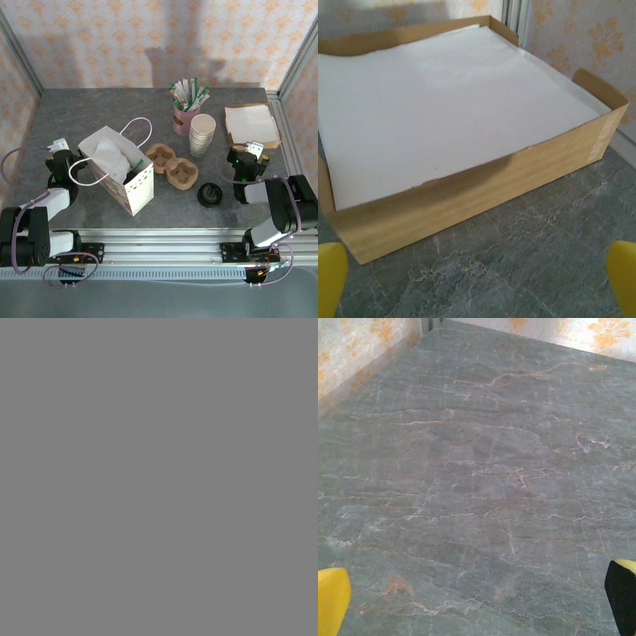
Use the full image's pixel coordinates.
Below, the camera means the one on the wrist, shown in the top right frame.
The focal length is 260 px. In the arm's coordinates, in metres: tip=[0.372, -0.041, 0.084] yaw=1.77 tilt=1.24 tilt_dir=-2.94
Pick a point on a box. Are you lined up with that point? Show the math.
Box: at (460, 192)
Spot straight below the gripper: (477, 310)
Gap right in the picture: about -0.010 m
Gap up in the picture: about 0.052 m
Picture right, in the arm's axes = (cos(yaw), sin(yaw)) = (cos(1.77), sin(1.77)) = (-0.198, 0.980)
Picture up, in the arm's axes = (-sin(yaw), cos(yaw)) = (-0.980, -0.198)
Move = gap right * picture right + gap up * picture up = -0.010 * (-0.198, 0.980) + 0.052 * (-0.980, -0.198) = (-0.049, -0.020) m
Goal = tip + move = (0.372, -0.041) + (-0.049, -0.020) = (0.323, -0.061) m
Length of the move = sqrt((-0.049)^2 + (-0.020)^2) = 0.053 m
Lined up (within 0.02 m)? 0.053 >= 0.02, so no
